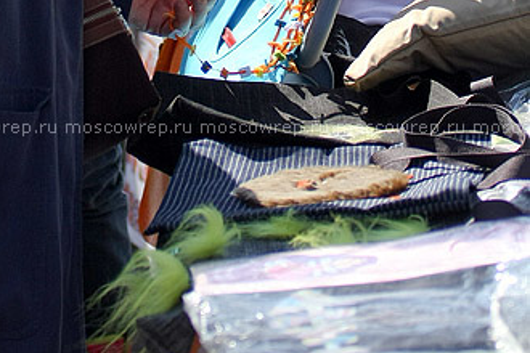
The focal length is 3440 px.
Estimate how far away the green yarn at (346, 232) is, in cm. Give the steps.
Endpoints: (241, 230), (426, 230)
True span ≈ 16.8 cm
Span in the image = 426 - 241 = 185 px
Depth = focal length × true span / span in the image = 3440 × 16.8 / 185 = 312.4 cm
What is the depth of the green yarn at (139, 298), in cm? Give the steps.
Endpoints: (171, 252), (92, 340)
True span ≈ 10.6 cm
Span in the image = √((171 - 92)² + (340 - 252)²) = 118 px
Depth = focal length × true span / span in the image = 3440 × 10.6 / 118 = 309.0 cm
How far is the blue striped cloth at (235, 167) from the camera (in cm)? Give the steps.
Endpoints: (166, 190), (482, 171)
True span ≈ 29.4 cm
Span in the image = √((482 - 166)² + (190 - 171)²) = 317 px
Depth = focal length × true span / span in the image = 3440 × 29.4 / 317 = 319.0 cm
